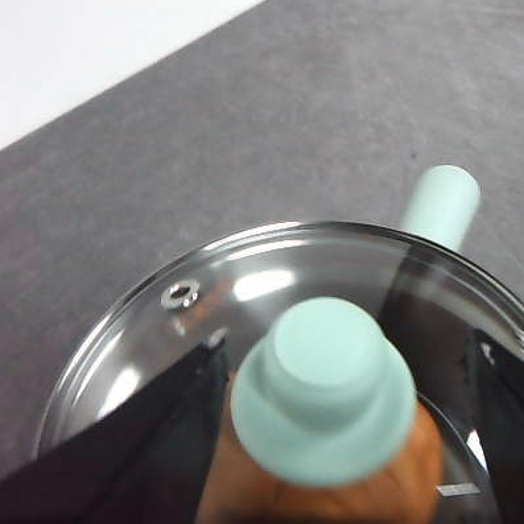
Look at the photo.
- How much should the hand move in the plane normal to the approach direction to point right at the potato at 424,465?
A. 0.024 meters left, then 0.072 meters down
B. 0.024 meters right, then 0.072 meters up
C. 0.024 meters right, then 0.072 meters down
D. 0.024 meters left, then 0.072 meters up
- C.
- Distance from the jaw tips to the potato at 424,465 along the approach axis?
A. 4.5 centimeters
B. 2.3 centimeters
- A.
